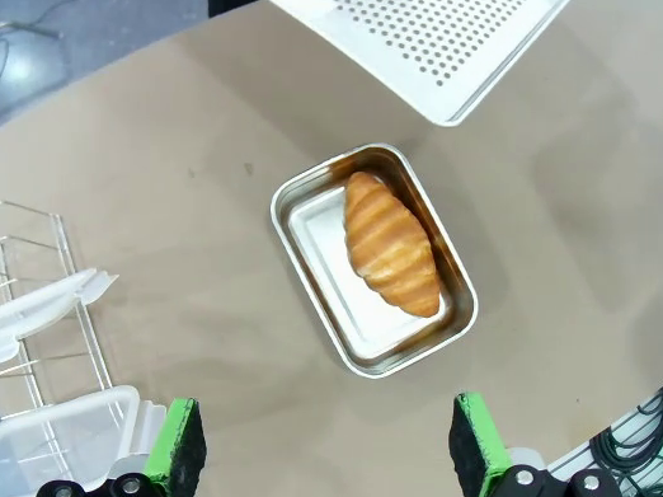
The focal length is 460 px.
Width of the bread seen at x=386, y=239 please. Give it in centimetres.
Something like 7.0 centimetres.
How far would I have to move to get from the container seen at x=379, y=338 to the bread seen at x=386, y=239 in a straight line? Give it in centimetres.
Around 9.7 centimetres, point to point.
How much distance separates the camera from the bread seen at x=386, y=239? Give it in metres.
Somewhere near 0.391 metres.
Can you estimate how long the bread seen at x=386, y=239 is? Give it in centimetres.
I'd guess 12.2 centimetres.
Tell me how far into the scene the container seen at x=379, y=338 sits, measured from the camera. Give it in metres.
Approximately 0.427 metres.
